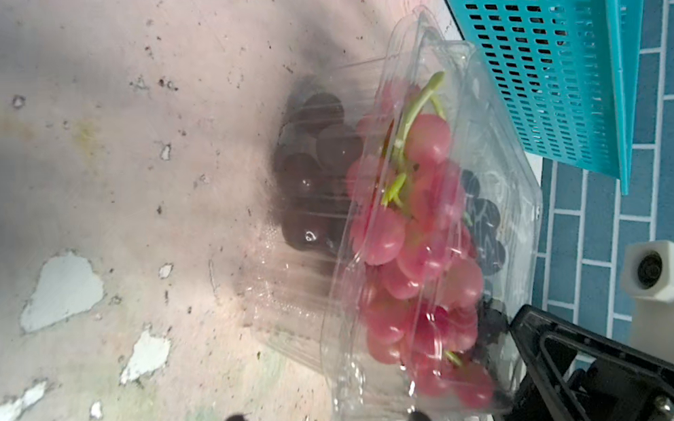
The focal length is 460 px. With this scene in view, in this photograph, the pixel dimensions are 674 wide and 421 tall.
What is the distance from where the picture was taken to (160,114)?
139 millimetres

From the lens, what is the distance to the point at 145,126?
135 millimetres

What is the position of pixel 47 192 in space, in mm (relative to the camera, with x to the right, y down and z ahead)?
(-75, -5, 116)

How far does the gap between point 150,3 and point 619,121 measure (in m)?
0.33

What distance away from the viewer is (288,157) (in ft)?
0.61

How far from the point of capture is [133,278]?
139 millimetres

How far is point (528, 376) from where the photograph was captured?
24.9 centimetres

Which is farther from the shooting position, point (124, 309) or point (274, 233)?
point (274, 233)

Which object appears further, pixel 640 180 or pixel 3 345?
pixel 640 180

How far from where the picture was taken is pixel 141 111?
5.26 inches

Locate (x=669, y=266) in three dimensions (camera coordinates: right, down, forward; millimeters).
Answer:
(172, 26, 244)

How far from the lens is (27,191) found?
0.368 feet

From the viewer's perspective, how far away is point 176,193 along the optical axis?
148 millimetres

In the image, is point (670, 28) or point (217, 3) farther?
point (670, 28)

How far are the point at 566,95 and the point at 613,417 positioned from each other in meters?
0.22

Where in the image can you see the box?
[502, 161]

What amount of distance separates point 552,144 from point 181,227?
1.286 feet

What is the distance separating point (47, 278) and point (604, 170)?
0.46 metres
